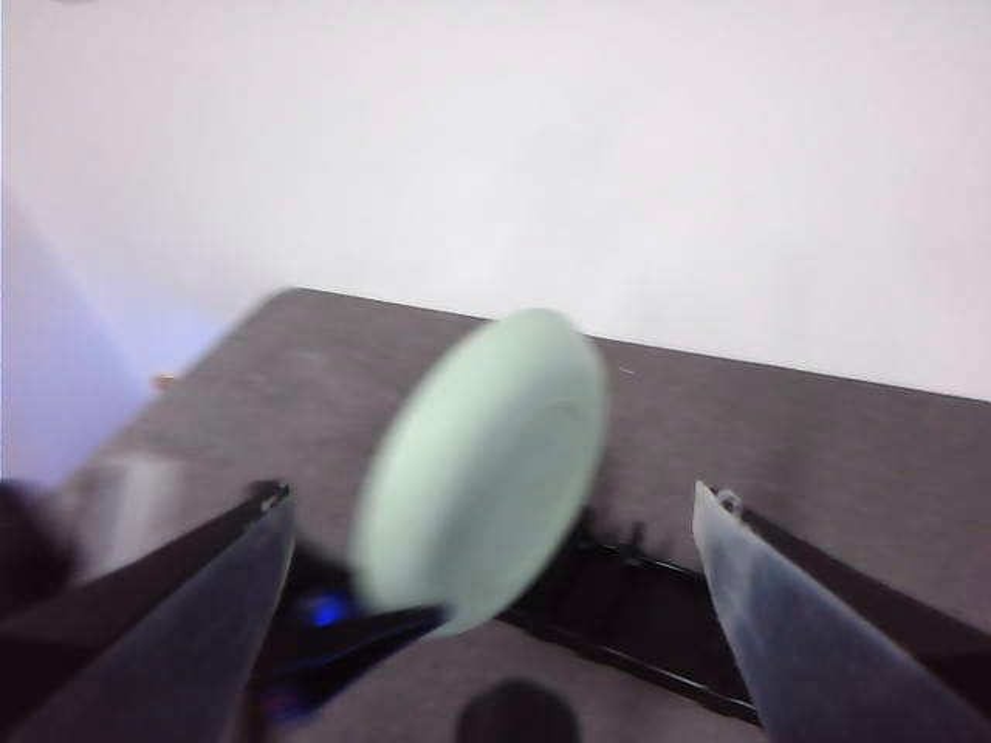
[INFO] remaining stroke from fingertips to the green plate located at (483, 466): 0.203 m.
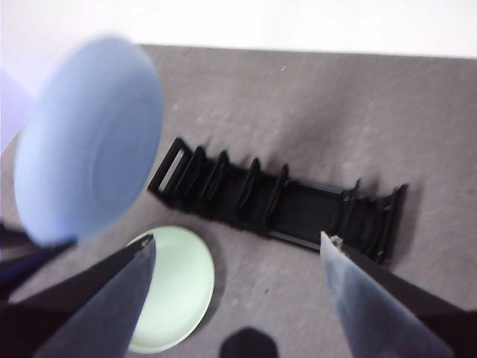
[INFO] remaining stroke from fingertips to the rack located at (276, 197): 0.404 m.
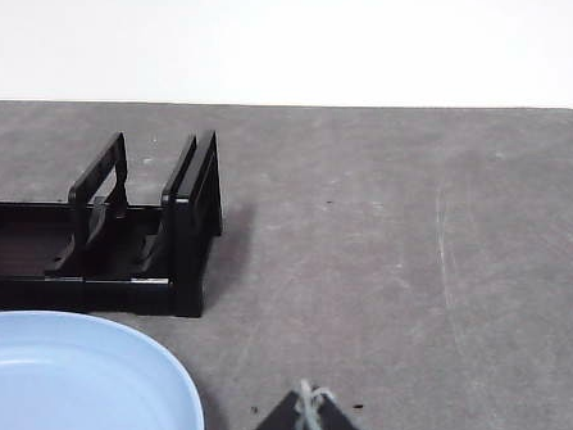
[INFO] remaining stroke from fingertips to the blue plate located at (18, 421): 0.122 m.
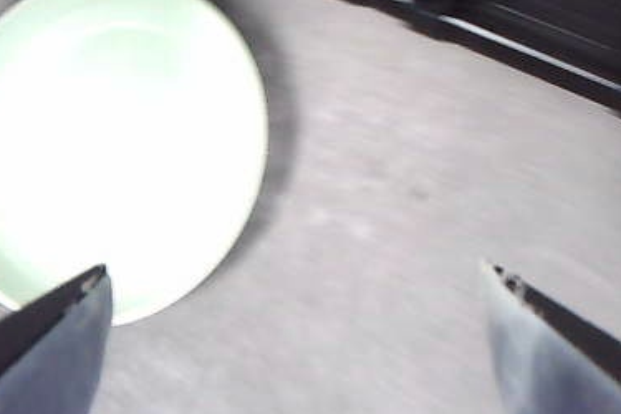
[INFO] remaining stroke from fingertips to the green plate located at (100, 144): 0.294 m.
